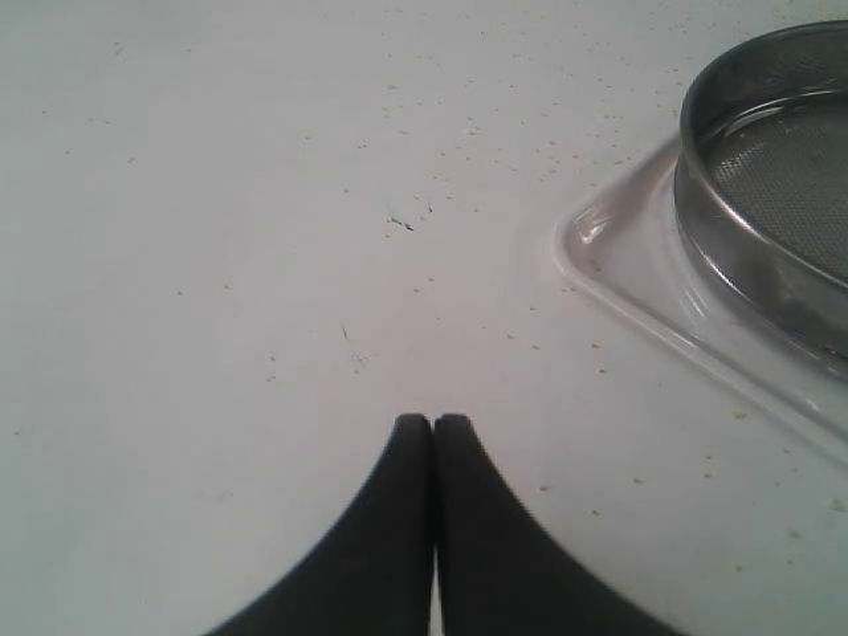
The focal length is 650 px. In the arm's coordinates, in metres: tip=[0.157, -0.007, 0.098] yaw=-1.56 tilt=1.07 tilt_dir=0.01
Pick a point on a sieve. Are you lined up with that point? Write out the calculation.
Sieve: pixel (761, 175)
Going straight down, the gripper lands at: (421, 620)
Offset right in the picture: about 0.164 m
Offset up in the picture: about 0.197 m
Picture right, in the arm's axes = (cos(yaw), sin(yaw)) = (cos(-1.56), sin(-1.56)) = (0.011, -1.000)
Picture up, in the arm's axes = (-sin(yaw), cos(yaw)) = (1.000, 0.011)
Move = offset right * picture right + offset up * picture up = 0.164 * (0.011, -1.000) + 0.197 * (1.000, 0.011) = (0.199, -0.162) m
Target = tip + move = (0.157, -0.007) + (0.199, -0.162) = (0.356, -0.169) m
Distance to move = sqrt(0.199^2 + (-0.162)^2) = 0.257 m
Lined up (within 0.02 m)? 0.257 >= 0.02, so no
